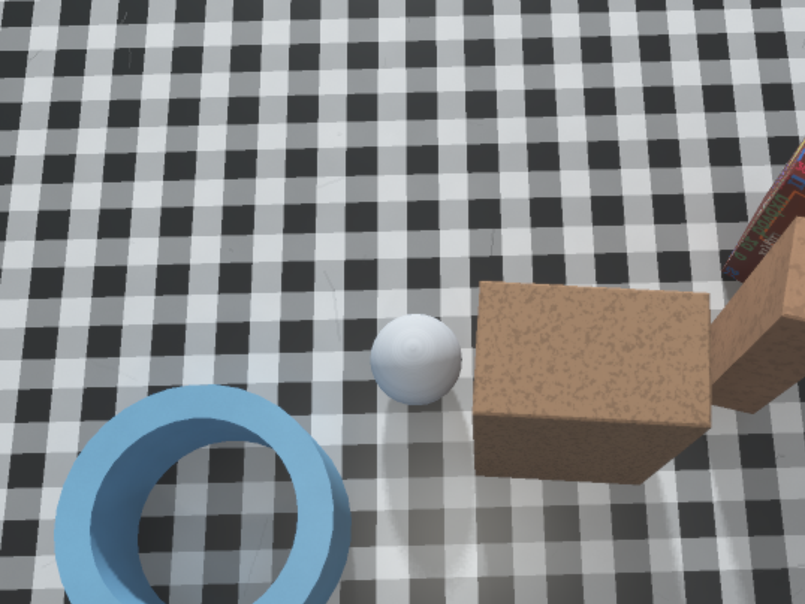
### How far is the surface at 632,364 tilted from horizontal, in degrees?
0°

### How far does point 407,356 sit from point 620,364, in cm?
12 centimetres

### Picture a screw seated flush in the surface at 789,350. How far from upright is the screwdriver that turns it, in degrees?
90°

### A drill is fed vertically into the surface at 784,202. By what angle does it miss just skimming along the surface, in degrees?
0°

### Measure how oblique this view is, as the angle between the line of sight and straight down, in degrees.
20°

